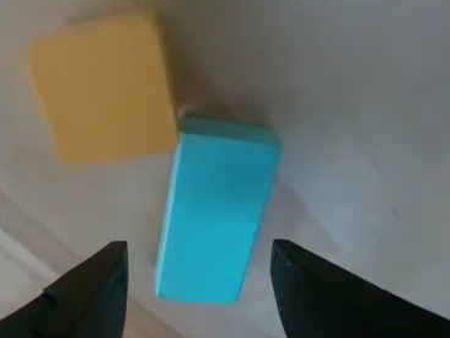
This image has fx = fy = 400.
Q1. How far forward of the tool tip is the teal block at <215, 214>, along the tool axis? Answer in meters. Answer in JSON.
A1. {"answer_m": 0.015}

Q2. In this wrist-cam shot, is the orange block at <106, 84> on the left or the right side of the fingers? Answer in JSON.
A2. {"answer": "left"}

